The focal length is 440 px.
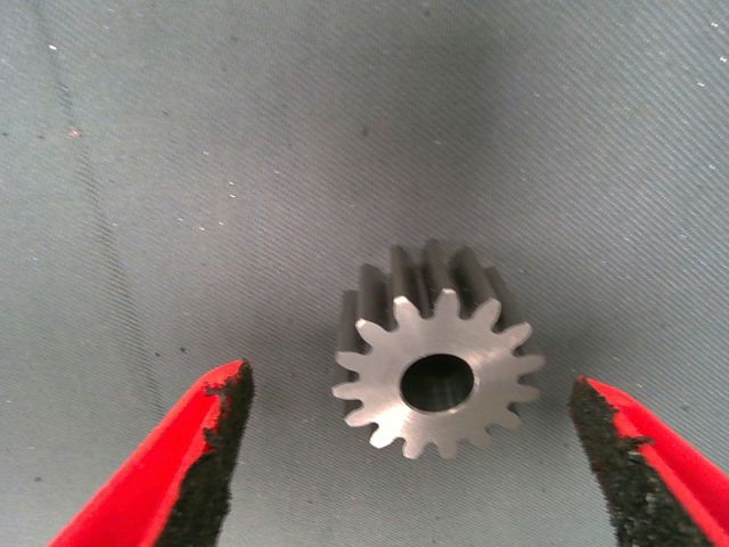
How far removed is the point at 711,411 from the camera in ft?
0.41

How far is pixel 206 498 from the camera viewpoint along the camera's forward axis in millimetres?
68

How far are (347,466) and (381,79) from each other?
106mm

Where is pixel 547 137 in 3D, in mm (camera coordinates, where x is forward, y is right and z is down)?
(91, 36, -29)

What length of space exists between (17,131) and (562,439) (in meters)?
0.15

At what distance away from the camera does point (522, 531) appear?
14.7 centimetres

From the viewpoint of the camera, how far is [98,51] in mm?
82

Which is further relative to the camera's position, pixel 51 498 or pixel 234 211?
pixel 51 498

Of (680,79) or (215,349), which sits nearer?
(680,79)

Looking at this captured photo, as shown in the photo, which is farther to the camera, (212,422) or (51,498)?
(51,498)

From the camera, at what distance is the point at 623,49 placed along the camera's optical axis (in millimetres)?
84

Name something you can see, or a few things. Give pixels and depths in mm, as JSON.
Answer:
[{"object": "planetary gear", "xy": [439, 365], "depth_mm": 96}]

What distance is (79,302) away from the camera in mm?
105

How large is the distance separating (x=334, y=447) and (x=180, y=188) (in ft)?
0.27

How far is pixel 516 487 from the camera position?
0.14 meters

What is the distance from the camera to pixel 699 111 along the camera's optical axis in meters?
0.09

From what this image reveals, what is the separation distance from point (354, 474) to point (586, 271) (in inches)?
3.46

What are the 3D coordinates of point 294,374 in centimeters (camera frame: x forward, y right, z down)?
(11.6, -2.0, 2.5)
